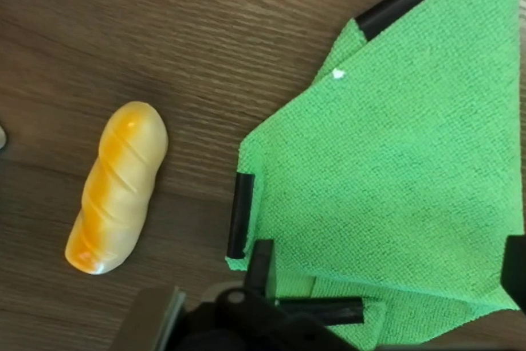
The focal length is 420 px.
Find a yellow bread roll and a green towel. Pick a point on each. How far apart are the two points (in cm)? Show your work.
Yellow bread roll: pixel (117, 190), depth: about 21.7 cm
Green towel: pixel (400, 160), depth: about 22.3 cm
Gap across the image: about 14.7 cm
Depth gap = 22.3 - 21.7 = 0.6 cm
Distance = sqrt(gap across the image^2 + depth gap^2) = sqrt(14.7^2 + 0.6^2) = 14.7 cm
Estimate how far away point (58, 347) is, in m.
0.279
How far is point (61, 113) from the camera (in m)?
0.232
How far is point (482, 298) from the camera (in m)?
0.242
